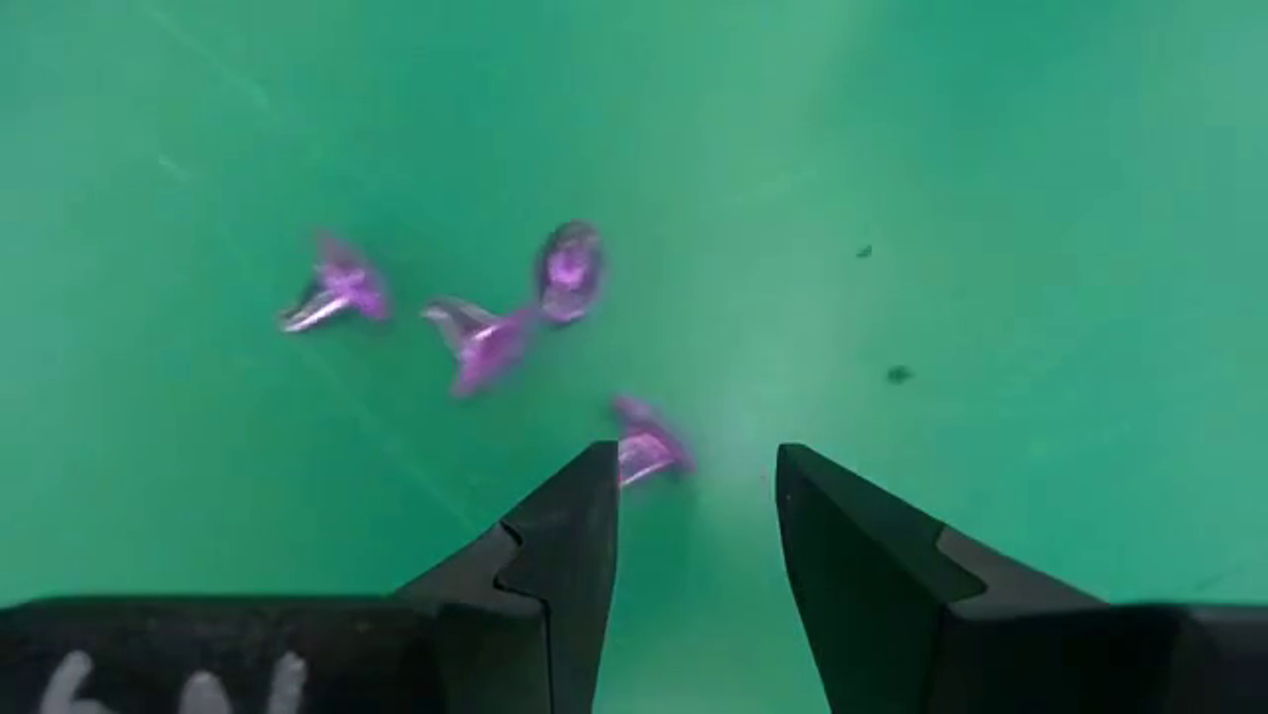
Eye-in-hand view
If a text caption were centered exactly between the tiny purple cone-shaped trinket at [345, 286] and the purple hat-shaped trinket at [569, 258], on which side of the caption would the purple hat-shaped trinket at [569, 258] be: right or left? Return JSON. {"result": "right"}
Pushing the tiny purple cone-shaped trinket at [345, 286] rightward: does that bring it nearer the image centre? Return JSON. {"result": "yes"}
